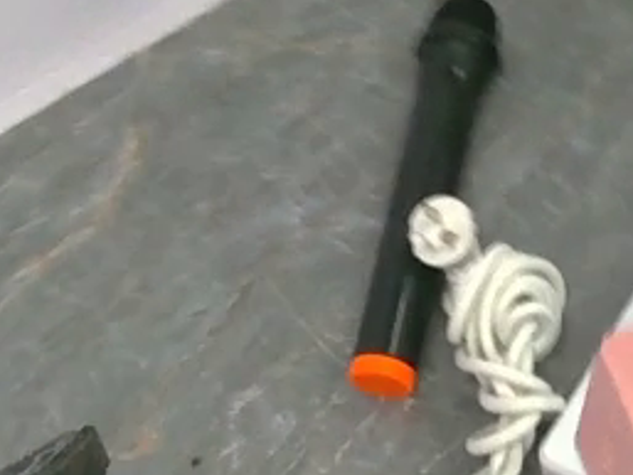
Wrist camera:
distance from camera to the spot at pixel column 254, row 387? Use a full sentence. Along the camera's viewing axis, the spot at pixel column 254, row 387 is 561 mm out.
distance from camera to the spot at pixel column 274, row 454? Use a full sentence. Along the camera's viewing axis, the spot at pixel column 274, row 454 is 536 mm out.
distance from camera to the spot at pixel column 572, row 25? Use a full sentence. Along the camera's viewing axis, the spot at pixel column 572, row 25 is 639 mm out.
distance from camera to the spot at pixel column 516, row 395? Use a full sentence. Along the camera's viewing axis, the spot at pixel column 516, row 395 is 475 mm out.
